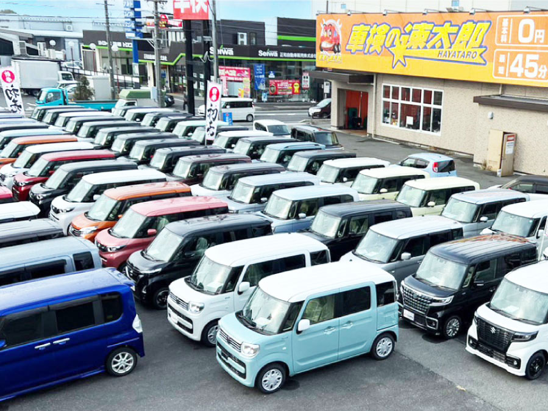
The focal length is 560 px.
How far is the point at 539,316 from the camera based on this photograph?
399 inches

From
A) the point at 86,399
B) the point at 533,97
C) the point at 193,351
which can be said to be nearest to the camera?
the point at 86,399

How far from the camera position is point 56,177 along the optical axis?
19.2 m

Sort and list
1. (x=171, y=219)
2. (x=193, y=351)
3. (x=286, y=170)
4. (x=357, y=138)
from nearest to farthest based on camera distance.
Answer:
(x=193, y=351), (x=171, y=219), (x=286, y=170), (x=357, y=138)

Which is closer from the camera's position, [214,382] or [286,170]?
[214,382]

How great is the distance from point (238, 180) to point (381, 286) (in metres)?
8.70

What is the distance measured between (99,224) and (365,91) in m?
26.9

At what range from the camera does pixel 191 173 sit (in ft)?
67.6

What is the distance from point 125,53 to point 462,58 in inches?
2207

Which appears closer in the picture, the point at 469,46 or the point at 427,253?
the point at 427,253

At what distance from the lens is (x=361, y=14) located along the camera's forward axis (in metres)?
36.3

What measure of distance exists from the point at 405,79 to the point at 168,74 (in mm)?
41147

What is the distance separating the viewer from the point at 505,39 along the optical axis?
27.4 meters

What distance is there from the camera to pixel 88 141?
28583 mm

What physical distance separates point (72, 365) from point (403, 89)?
97.6 feet

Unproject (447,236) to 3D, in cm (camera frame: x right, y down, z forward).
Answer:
(426, 77, 1387)

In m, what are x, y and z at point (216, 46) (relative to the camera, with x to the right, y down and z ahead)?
(-3.36, -9.22, 32.75)

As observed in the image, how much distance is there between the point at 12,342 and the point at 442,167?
1789 cm

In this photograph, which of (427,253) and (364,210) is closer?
(427,253)

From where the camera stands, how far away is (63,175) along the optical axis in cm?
1910

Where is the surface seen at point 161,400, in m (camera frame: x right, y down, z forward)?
(-1.88, 3.27, 9.46)

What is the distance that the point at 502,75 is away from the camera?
2785 cm

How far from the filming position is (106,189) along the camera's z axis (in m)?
17.6
